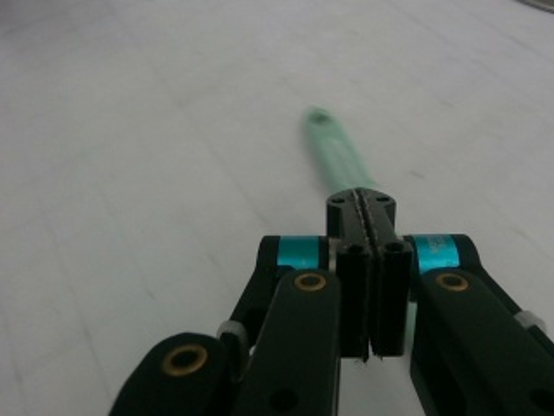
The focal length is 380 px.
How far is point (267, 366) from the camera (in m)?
0.052
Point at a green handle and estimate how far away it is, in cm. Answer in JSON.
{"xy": [334, 155], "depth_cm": 15.4}
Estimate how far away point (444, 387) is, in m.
0.064
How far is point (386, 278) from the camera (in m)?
0.076
